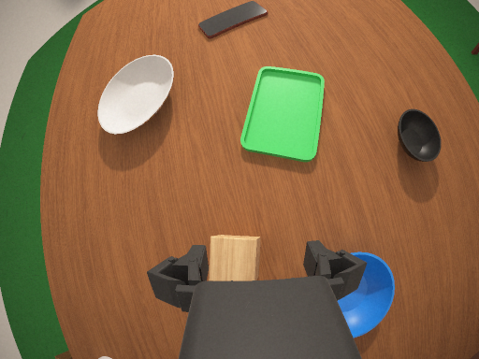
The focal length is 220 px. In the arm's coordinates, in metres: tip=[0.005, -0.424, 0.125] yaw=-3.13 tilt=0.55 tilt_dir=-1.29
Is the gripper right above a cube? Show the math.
Cube: at (234, 258)
Going straight down, the gripper lands at: (265, 243)
Offset right in the picture: about -0.032 m
Offset up in the picture: about -0.012 m
Picture right, in the arm's axes = (cos(yaw), sin(yaw)) = (cos(-3.13), sin(-3.13)) = (-1.000, -0.012)
Picture up, in the arm's axes = (-sin(yaw), cos(yaw)) = (0.012, -1.000)
Move = offset right * picture right + offset up * picture up = -0.032 * (-1.000, -0.012) + (-0.012) * (0.012, -1.000) = (0.032, 0.012) m
Target = tip + move = (0.005, -0.424) + (0.032, 0.012) = (0.037, -0.412) m
Length of the move = sqrt(0.032^2 + 0.012^2) = 0.034 m
Lined up (within 0.02 m)? 0.034 >= 0.02, so no
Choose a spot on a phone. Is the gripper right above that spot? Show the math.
Phone: at (232, 19)
Going straight down, the gripper lands at: (265, 243)
Offset right in the picture: about -0.039 m
Offset up in the picture: about 0.434 m
Picture right, in the arm's axes = (cos(yaw), sin(yaw)) = (cos(-3.13), sin(-3.13)) = (-1.000, -0.012)
Picture up, in the arm's axes = (-sin(yaw), cos(yaw)) = (0.012, -1.000)
Move = offset right * picture right + offset up * picture up = -0.039 * (-1.000, -0.012) + 0.434 * (0.012, -1.000) = (0.044, -0.434) m
Target = tip + move = (0.005, -0.424) + (0.044, -0.434) = (0.049, -0.858) m
Length of the move = sqrt(0.044^2 + (-0.434)^2) = 0.436 m
Lined up (within 0.02 m)? 0.436 >= 0.02, so no
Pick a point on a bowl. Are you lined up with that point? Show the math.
Bowl: at (369, 296)
Going straight down, the gripper lands at: (265, 243)
Offset right in the picture: about 0.143 m
Offset up in the picture: about -0.087 m
Picture right, in the arm's axes = (cos(yaw), sin(yaw)) = (cos(-3.13), sin(-3.13)) = (-1.000, -0.012)
Picture up, in the arm's axes = (-sin(yaw), cos(yaw)) = (0.012, -1.000)
Move = offset right * picture right + offset up * picture up = 0.143 * (-1.000, -0.012) + (-0.087) * (0.012, -1.000) = (-0.144, 0.085) m
Target = tip + move = (0.005, -0.424) + (-0.144, 0.085) = (-0.139, -0.339) m
Length of the move = sqrt((-0.144)^2 + 0.085^2) = 0.167 m
Lined up (within 0.02 m)? 0.167 >= 0.02, so no
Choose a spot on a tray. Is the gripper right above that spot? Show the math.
Tray: at (284, 114)
Going straight down, the gripper lands at: (265, 243)
Offset right in the picture: about 0.038 m
Offset up in the picture: about 0.184 m
Picture right, in the arm's axes = (cos(yaw), sin(yaw)) = (cos(-3.13), sin(-3.13)) = (-1.000, -0.012)
Picture up, in the arm's axes = (-sin(yaw), cos(yaw)) = (0.012, -1.000)
Move = offset right * picture right + offset up * picture up = 0.038 * (-1.000, -0.012) + 0.184 * (0.012, -1.000) = (-0.036, -0.184) m
Target = tip + move = (0.005, -0.424) + (-0.036, -0.184) = (-0.031, -0.608) m
Length of the move = sqrt((-0.036)^2 + (-0.184)^2) = 0.187 m
Lined up (within 0.02 m)? 0.187 >= 0.02, so no
